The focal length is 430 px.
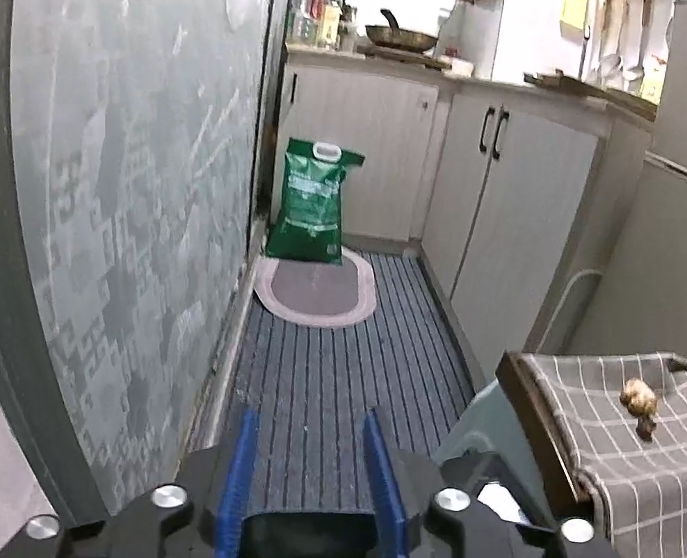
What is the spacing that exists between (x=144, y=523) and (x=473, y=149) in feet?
4.27

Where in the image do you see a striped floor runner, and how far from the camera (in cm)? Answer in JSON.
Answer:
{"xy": [346, 391], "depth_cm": 96.9}

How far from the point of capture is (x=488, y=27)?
4.555 feet

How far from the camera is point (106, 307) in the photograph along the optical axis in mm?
282

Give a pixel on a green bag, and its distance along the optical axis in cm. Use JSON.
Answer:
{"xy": [315, 203], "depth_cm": 145.1}

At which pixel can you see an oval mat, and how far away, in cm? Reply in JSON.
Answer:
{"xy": [315, 301], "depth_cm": 129.2}

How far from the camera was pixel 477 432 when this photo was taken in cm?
40.3

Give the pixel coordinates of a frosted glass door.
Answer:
[131, 162]

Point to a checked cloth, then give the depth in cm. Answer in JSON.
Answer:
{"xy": [659, 461], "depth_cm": 28.3}

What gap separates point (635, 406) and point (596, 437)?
8.1 centimetres

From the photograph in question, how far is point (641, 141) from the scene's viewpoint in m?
0.59

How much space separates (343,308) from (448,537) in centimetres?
121.6

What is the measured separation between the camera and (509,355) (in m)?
0.39

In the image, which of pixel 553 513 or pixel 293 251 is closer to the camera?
pixel 553 513

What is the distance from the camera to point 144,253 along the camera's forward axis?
0.36 metres

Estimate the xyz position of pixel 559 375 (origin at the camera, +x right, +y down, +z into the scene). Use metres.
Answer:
(0.210, 0.089, 0.368)

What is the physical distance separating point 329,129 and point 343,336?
741mm

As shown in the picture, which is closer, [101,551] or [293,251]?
[101,551]

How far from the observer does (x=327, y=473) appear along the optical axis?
0.75 metres

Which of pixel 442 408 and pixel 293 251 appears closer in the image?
pixel 442 408

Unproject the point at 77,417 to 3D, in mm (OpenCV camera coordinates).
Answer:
(-180, 93, 239)

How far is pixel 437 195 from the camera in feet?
5.02
